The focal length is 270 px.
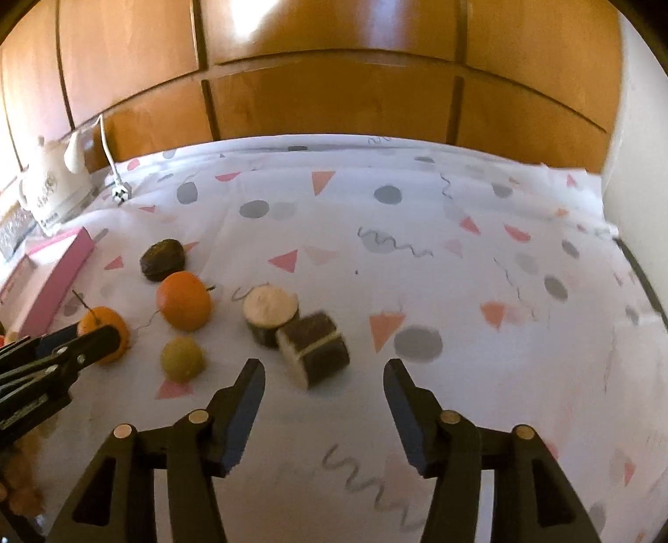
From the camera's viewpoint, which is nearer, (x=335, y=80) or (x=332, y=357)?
(x=332, y=357)

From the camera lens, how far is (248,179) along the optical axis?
0.278 metres

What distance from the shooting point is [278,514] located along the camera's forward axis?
85 millimetres

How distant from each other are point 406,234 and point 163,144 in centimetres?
46.1

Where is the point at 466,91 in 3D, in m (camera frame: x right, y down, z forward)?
(0.206, -0.282, 0.313)

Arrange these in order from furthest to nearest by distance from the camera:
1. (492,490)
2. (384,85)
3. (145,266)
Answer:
(384,85) → (145,266) → (492,490)

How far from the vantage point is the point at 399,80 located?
1.050 ft

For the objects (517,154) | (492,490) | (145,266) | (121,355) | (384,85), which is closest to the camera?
(492,490)

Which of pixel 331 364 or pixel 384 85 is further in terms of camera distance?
pixel 384 85

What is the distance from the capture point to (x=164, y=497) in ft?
0.262

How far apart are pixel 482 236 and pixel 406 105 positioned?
0.245 meters

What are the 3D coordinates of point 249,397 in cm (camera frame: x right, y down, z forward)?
(-3.1, 4.7, 8.9)

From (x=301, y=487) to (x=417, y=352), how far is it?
0.332 feet

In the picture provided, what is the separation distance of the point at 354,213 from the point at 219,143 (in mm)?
282

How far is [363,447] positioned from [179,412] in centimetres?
10.3

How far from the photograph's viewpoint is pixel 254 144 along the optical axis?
0.383 m

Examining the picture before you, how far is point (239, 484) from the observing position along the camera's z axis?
0.310ft

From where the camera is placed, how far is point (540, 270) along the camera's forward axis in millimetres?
208

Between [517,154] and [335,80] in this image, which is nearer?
[335,80]

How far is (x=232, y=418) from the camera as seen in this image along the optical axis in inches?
2.80

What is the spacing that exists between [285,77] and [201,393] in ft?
1.363

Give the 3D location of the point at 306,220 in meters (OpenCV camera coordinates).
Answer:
(-0.026, -0.049, 0.253)

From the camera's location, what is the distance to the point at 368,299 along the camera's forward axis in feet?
0.605
